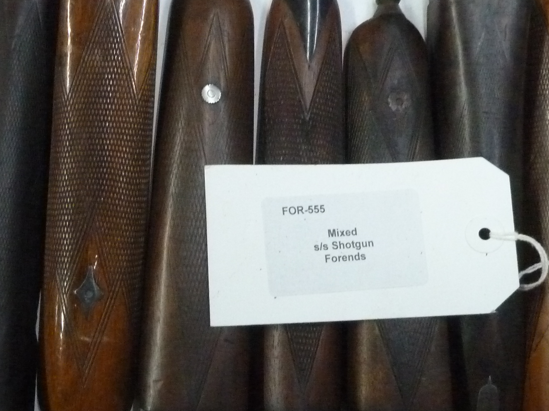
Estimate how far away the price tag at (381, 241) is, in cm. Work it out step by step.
Opposite edges: (206, 237), (514, 229)
Physical span ≈ 11.8 cm
Apparent span = sqrt((514 - 206)^2 + (237 - 229)^2) = 308 px
Focal length ≈ 770 px
Depth = focal length * physical span / apparent span = 770 * 11.8 / 308 = 29.5 cm
